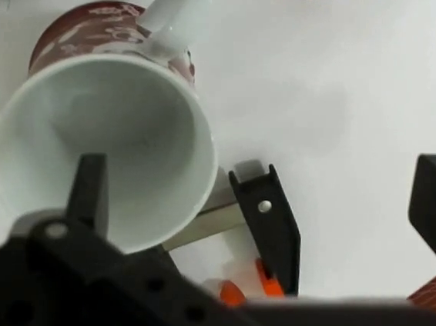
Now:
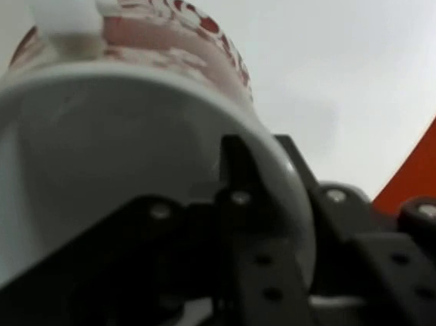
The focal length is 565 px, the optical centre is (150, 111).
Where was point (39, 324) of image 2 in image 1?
on the gripper
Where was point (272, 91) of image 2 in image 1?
out of view
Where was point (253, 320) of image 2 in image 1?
on the gripper
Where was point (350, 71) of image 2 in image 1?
out of view
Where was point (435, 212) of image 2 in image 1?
on the gripper
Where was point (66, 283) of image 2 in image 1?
on the gripper
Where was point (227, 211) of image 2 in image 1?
on the gripper
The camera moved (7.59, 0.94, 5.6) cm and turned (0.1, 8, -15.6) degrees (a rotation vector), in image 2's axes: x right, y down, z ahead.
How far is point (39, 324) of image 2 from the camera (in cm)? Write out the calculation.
In image 1: it moves with the camera, so can't triangulate
Estimated depth ≈ 8.9 cm
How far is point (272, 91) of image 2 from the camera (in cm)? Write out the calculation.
In image 1: out of view, so can't triangulate
Estimated depth ≈ 27.7 cm
